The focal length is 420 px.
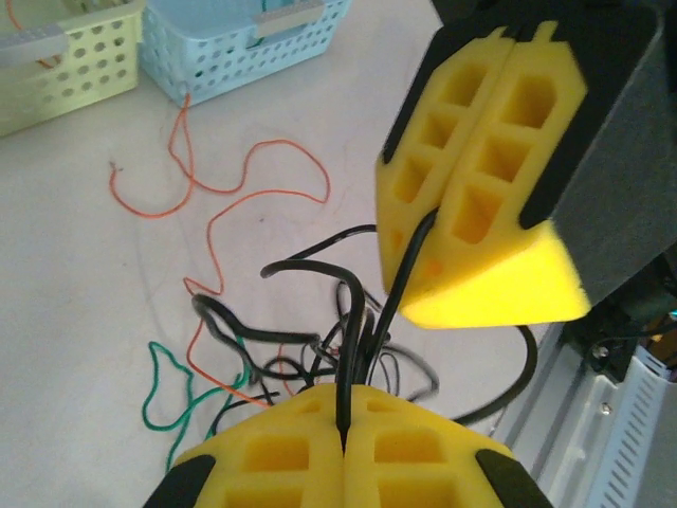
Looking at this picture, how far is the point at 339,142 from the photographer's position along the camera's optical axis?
410mm

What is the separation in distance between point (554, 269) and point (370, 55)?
481 mm

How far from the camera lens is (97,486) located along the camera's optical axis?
8.98 inches

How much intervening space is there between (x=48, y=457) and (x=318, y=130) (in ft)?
1.074

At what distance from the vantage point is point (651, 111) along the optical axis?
0.224 feet

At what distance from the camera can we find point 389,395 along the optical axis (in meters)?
0.085

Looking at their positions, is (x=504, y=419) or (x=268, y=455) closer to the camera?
(x=268, y=455)

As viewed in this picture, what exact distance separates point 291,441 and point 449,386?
28.6 cm

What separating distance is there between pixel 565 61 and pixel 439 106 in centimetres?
2.9

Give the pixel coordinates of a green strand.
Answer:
(169, 385)

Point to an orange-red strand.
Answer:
[244, 196]

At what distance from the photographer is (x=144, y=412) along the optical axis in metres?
0.250

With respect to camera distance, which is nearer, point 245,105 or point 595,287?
point 595,287

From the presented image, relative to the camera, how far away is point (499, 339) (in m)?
0.370

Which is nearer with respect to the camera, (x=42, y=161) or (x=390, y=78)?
(x=42, y=161)

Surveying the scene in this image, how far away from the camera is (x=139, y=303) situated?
0.279 m

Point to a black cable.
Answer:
(358, 318)

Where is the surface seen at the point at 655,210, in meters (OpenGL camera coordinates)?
(0.063, 0.009, -0.082)

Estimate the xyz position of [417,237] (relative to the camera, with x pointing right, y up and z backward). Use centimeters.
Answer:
(1.7, 0.3, -8.8)

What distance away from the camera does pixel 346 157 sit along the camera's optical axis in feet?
1.329
